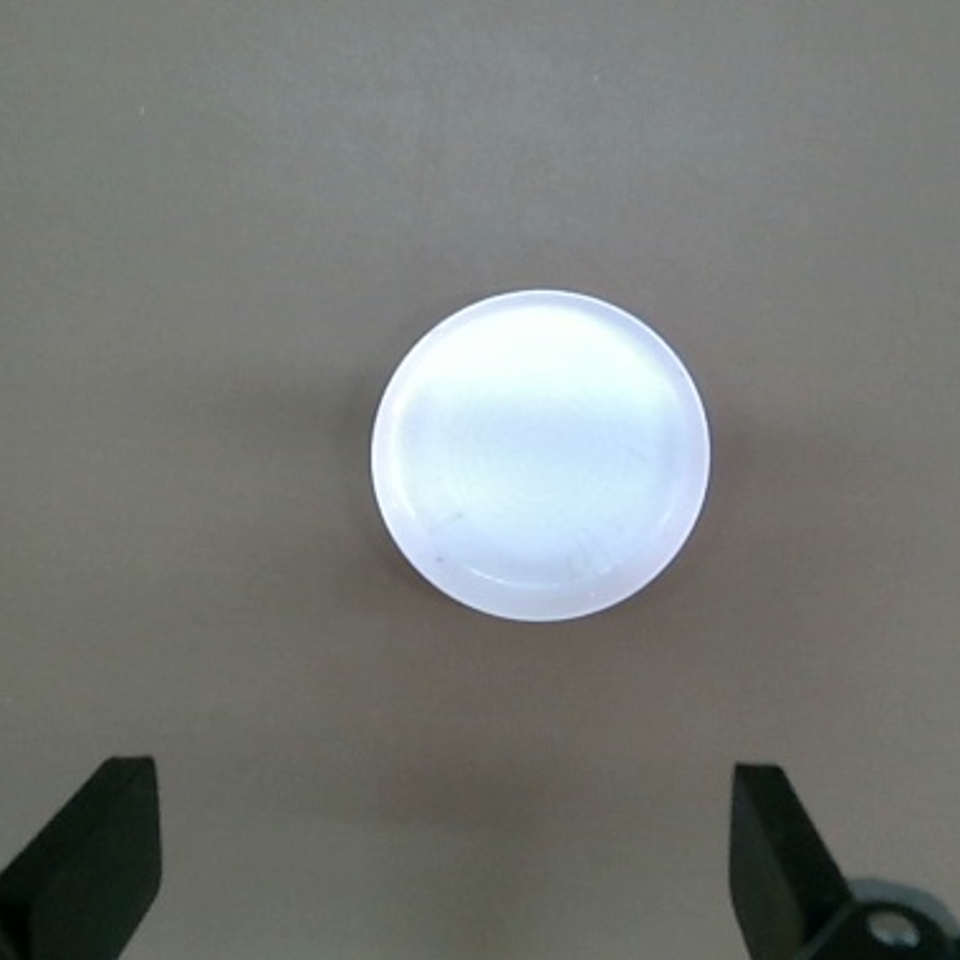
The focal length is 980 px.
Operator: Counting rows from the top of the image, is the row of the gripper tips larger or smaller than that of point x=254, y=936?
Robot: smaller
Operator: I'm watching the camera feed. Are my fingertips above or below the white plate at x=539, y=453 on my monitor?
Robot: below
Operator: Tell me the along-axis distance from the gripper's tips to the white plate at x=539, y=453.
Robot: 15.2 in
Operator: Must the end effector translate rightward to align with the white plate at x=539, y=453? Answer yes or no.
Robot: yes
